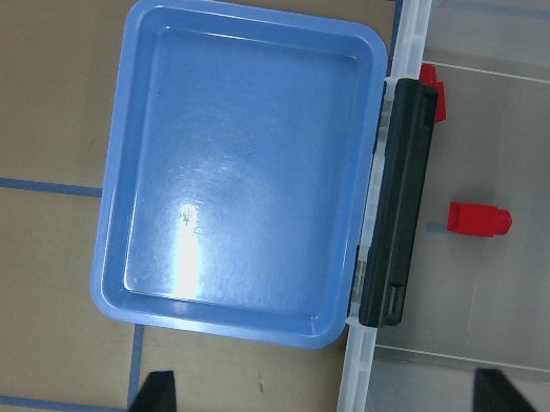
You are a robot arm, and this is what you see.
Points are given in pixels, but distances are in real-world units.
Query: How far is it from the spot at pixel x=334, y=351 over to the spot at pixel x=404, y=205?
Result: 0.244 m
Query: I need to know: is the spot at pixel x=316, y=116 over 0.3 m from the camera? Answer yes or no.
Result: yes
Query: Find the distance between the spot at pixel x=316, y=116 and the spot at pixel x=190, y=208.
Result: 0.166 m
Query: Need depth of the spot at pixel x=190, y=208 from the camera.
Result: 0.524 m
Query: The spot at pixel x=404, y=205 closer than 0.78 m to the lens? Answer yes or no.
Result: yes
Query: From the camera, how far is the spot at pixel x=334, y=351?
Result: 0.530 m
